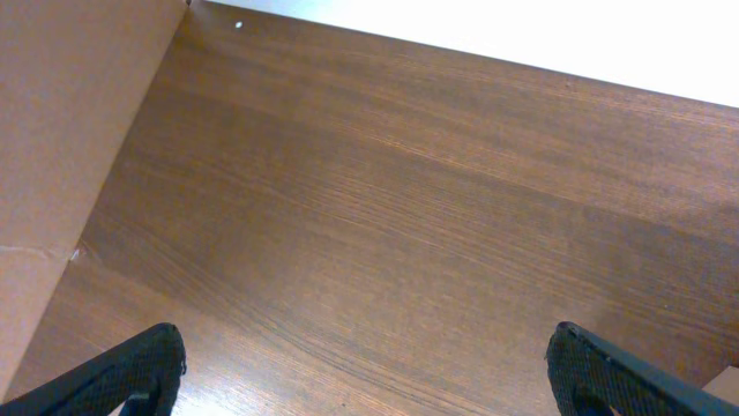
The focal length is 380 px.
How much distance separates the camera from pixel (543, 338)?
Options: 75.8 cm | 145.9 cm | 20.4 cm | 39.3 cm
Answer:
39.3 cm
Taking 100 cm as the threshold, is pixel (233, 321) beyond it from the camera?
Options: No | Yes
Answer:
No
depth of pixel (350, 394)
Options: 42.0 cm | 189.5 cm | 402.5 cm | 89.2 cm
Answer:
42.0 cm
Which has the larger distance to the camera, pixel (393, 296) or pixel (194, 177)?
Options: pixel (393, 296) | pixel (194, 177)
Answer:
pixel (194, 177)
